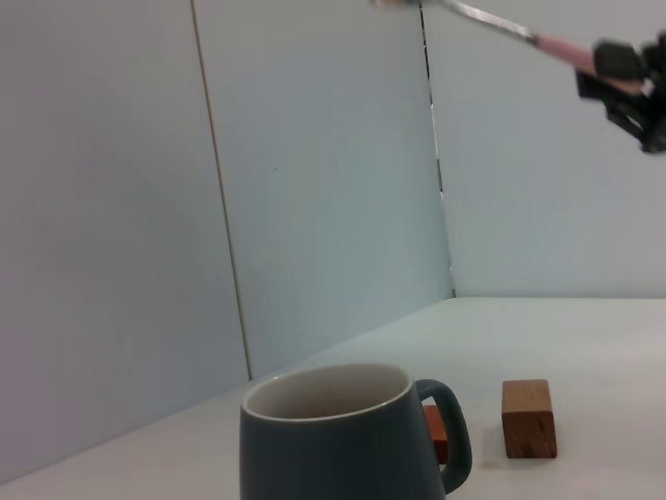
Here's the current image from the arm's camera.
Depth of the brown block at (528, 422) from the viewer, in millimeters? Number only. 373
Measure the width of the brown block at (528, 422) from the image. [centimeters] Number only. 2.9
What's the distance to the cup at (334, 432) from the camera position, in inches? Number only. 9.4
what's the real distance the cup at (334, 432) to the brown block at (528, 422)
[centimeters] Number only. 17.8
